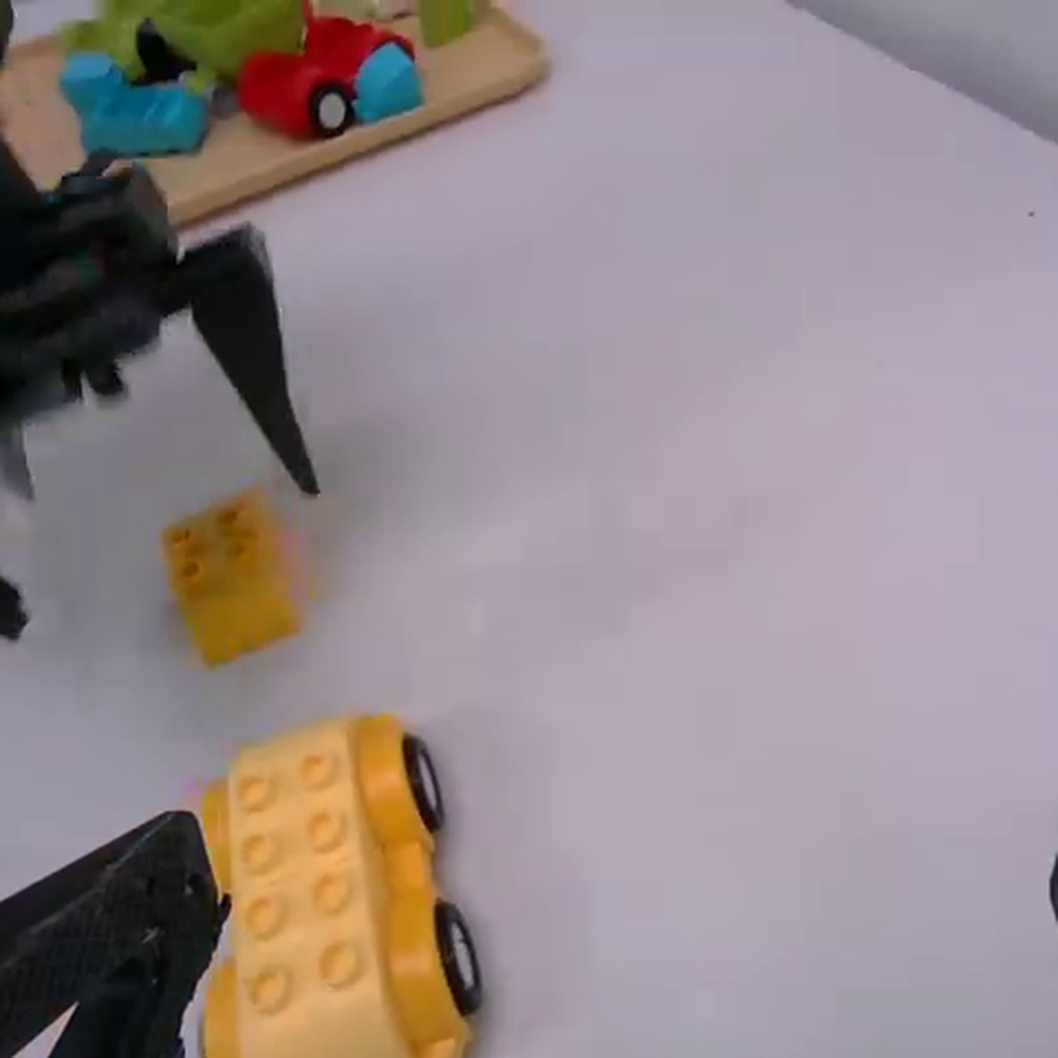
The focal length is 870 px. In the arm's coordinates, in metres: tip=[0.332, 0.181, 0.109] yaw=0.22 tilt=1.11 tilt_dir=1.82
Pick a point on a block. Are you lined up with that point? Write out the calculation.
Block: pixel (232, 571)
Where the gripper would land, going straight down: (674, 1046)
Offset right in the picture ≈ -0.140 m
Offset up in the picture ≈ 0.134 m
Picture right, in the arm's axes = (cos(yaw), sin(yaw)) = (cos(0.22), sin(0.22)) = (0.976, 0.218)
Picture up, in the arm's axes = (-sin(yaw), cos(yaw)) = (-0.218, 0.976)
Move = offset right · picture right + offset up · picture up = -0.140 · (0.976, 0.218) + 0.134 · (-0.218, 0.976) = (-0.166, 0.100) m
New position = tip + move = (0.332, 0.181) + (-0.166, 0.100) = (0.166, 0.281) m
Length of the move = √((-0.166)² + 0.100²) = 0.194 m
Lined up (within 0.02 m)? 0.194 ≥ 0.02, so no
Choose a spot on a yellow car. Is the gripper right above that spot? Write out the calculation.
Yellow car: pixel (353, 964)
Where the gripper would land, going straight down: (674, 1046)
Offset right in the picture ≈ -0.071 m
Offset up in the picture ≈ 0.012 m
Picture right, in the arm's axes = (cos(yaw), sin(yaw)) = (cos(0.22), sin(0.22)) = (0.976, 0.218)
Picture up, in the arm's axes = (-sin(yaw), cos(yaw)) = (-0.218, 0.976)
Move = offset right · picture right + offset up · picture up = -0.071 · (0.976, 0.218) + 0.012 · (-0.218, 0.976) = (-0.072, -0.004) m
New position = tip + move = (0.332, 0.181) + (-0.072, -0.004) = (0.260, 0.177) m
Length of the move = √((-0.072)² + (-0.004)²) = 0.072 m
Lined up (within 0.02 m)? 0.072 ≥ 0.02, so no
